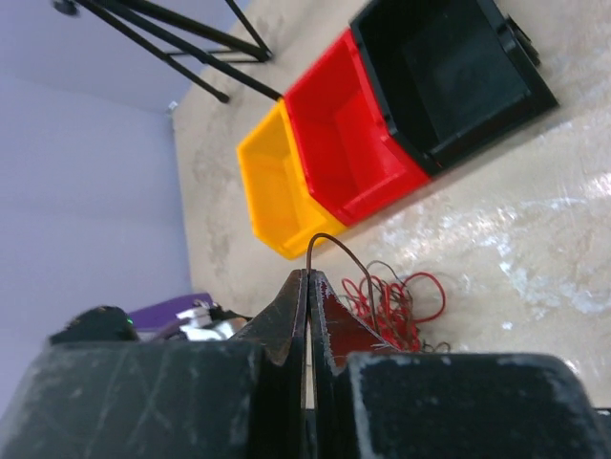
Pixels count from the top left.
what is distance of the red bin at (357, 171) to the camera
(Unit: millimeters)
477 millimeters

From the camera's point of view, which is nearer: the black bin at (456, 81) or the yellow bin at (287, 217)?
The black bin

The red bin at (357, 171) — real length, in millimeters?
182 millimeters

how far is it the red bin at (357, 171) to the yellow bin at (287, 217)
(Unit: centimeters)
13.1 centimeters

